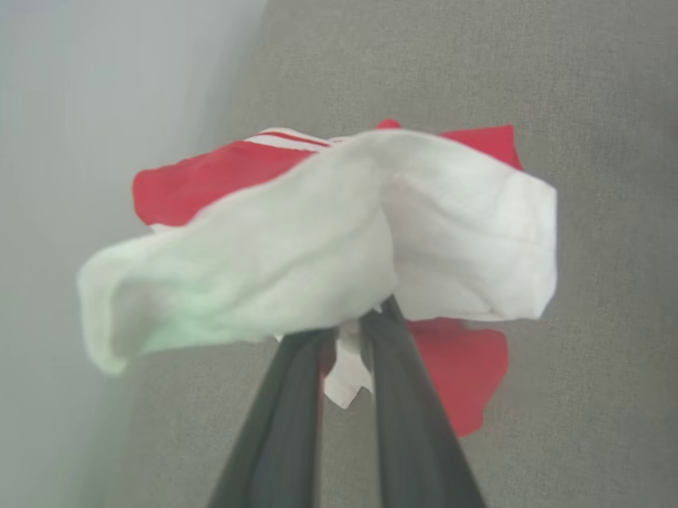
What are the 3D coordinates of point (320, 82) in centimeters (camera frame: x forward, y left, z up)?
(38.5, 2.1, 19.3)

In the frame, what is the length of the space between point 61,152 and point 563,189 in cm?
52.2

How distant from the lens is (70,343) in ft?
1.488

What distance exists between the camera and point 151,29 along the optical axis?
0.448m

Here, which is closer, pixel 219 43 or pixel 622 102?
pixel 622 102

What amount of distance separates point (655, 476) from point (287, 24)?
58.9cm

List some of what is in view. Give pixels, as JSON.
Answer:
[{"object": "white sleeve", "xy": [339, 239]}]

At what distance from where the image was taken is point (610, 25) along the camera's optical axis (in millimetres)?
305

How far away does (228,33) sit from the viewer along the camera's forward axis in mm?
557

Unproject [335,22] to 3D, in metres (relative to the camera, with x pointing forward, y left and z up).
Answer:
(0.399, 0.005, 0.276)

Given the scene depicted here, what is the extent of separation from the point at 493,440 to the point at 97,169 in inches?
20.31

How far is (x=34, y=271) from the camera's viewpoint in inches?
15.74

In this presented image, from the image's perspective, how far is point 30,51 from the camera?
0.346m

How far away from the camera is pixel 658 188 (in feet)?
0.885

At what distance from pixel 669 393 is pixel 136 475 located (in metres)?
0.503

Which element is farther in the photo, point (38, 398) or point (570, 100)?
point (38, 398)

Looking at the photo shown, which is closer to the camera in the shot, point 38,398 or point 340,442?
point 340,442

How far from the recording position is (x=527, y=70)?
31.5 centimetres
